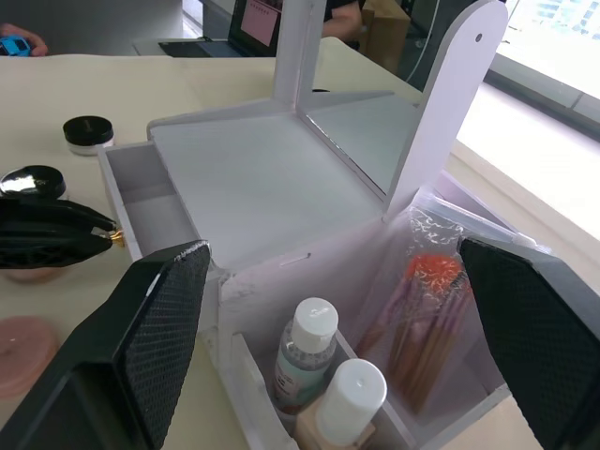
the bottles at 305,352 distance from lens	8 inches
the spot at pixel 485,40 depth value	7 inches
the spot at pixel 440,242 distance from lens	10 inches
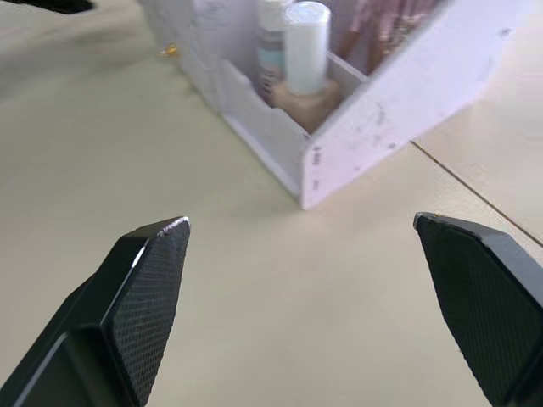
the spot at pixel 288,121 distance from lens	8 inches
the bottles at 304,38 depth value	7 inches
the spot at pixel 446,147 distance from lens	11 inches
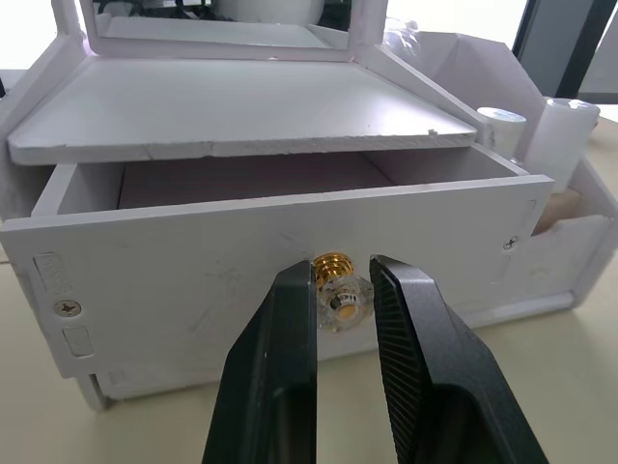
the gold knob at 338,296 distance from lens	4 inches
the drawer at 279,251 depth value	4 inches
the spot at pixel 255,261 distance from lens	4 inches
